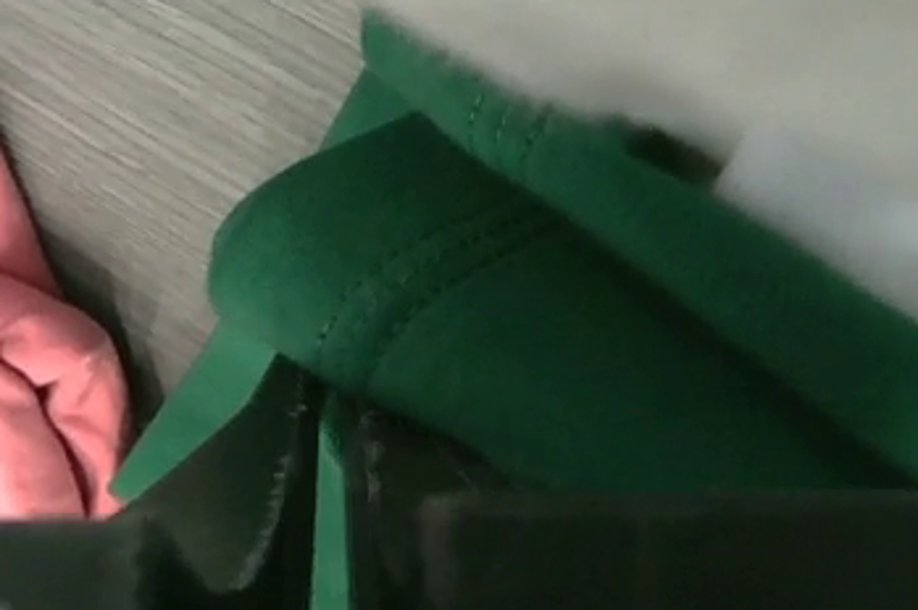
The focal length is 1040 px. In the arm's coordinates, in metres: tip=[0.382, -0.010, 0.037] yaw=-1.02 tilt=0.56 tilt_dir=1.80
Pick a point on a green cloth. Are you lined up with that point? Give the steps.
Green cloth: pixel (482, 264)
Where the gripper would land: (416, 251)
Gap right in the image ≈ 0.022 m
Gap up in the image ≈ 0.031 m
Image right, in the arm's axes = (cos(yaw), sin(yaw)) = (cos(-1.02), sin(-1.02)) = (0.523, -0.852)
Image up, in the arm's axes = (-sin(yaw), cos(yaw)) = (0.852, 0.523)
Move = gap right · image right + gap up · image up = 0.022 · (0.523, -0.852) + 0.031 · (0.852, 0.523) = (0.038, -0.003) m
Goal = tip + move = (0.382, -0.010) + (0.038, -0.003) = (0.420, -0.013) m
Length of the move = √(0.038² + (-0.003)²) = 0.038 m
Lined up (within 0.02 m)? 0.038 ≥ 0.02, so no
